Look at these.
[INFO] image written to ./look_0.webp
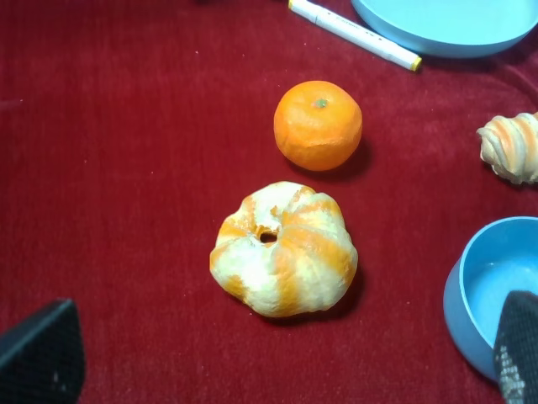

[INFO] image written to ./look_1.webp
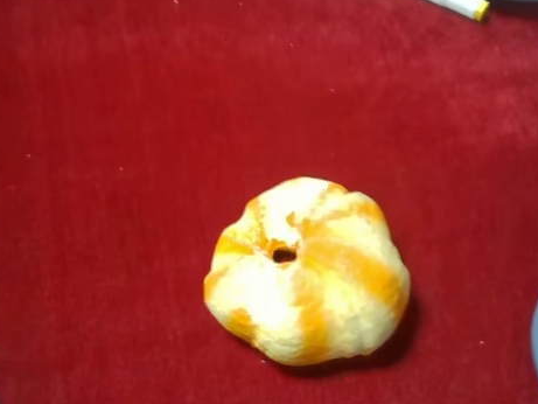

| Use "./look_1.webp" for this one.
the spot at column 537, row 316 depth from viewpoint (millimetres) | 357 |
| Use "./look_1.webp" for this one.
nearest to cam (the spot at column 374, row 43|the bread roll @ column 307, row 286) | bread roll @ column 307, row 286 |
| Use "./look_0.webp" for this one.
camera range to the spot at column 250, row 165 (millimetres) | 438 |
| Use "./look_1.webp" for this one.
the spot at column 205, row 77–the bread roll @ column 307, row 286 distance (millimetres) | 188 |
